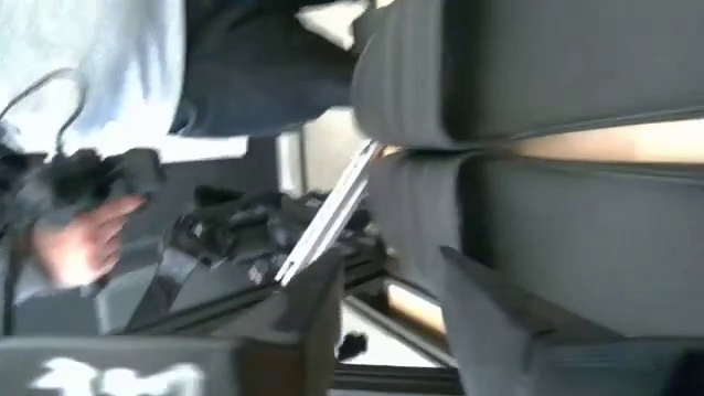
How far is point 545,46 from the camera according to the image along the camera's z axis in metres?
0.166

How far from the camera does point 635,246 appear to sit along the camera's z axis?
151 mm

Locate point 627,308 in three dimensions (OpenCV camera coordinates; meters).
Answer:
(0.125, 0.050, 0.160)

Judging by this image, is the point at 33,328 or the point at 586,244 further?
the point at 33,328

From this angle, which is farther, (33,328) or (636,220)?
(33,328)

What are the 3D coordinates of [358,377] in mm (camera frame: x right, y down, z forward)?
(3, 91, 179)

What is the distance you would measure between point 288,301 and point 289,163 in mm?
1985

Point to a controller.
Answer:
(76,182)

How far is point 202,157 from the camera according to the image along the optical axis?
190.5 centimetres

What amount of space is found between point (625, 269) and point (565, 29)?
11.0cm

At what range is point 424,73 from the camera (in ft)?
0.618

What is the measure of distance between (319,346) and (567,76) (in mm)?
162

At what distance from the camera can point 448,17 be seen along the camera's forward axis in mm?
180

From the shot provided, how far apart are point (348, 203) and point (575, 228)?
184 mm

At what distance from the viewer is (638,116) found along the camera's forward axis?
144 mm

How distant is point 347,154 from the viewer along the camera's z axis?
1.639 meters

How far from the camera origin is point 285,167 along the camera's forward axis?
80.93 inches

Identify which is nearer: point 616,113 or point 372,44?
point 616,113
